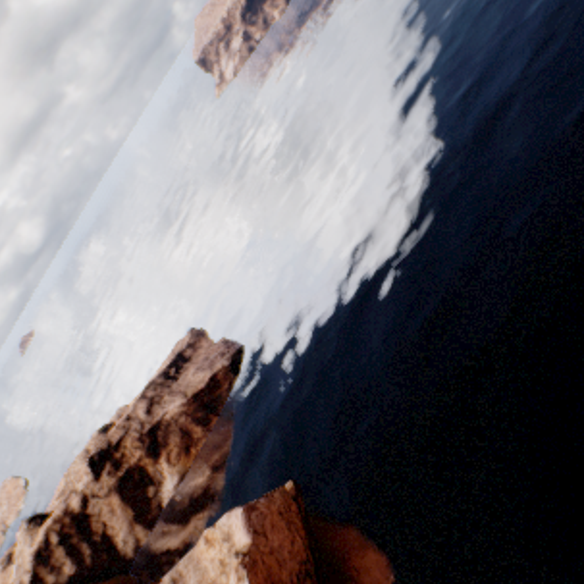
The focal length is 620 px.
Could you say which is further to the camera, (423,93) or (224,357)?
(224,357)

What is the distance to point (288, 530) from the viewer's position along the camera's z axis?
4381 cm

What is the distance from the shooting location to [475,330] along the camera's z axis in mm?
43907

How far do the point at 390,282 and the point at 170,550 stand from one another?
38.3 meters

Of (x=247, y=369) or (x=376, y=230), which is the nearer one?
(x=376, y=230)

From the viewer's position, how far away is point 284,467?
57.1 metres

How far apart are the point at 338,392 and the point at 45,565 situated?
4442 centimetres

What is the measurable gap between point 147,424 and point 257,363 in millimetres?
15510

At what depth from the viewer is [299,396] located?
6137cm

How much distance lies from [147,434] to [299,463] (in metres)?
27.7

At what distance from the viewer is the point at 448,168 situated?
59.1m

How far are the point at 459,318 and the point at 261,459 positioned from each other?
26526 mm

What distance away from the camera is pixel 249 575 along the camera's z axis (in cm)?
3955

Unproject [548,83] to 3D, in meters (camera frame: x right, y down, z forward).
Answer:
(22.41, -17.98, 51.83)

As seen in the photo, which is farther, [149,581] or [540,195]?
[149,581]

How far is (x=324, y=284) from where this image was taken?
69.3 m

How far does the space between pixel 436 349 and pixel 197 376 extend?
4017 cm

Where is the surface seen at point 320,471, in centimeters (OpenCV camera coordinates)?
(269, 1530, 5172)

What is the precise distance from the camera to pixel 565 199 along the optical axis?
42.6m

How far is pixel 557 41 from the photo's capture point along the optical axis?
5389cm

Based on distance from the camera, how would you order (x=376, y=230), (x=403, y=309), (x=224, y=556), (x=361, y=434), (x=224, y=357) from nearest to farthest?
1. (x=224, y=556)
2. (x=361, y=434)
3. (x=403, y=309)
4. (x=376, y=230)
5. (x=224, y=357)

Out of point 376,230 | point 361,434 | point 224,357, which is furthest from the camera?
point 224,357

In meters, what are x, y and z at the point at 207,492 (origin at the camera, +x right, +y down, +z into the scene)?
(-8.79, 21.96, 67.94)
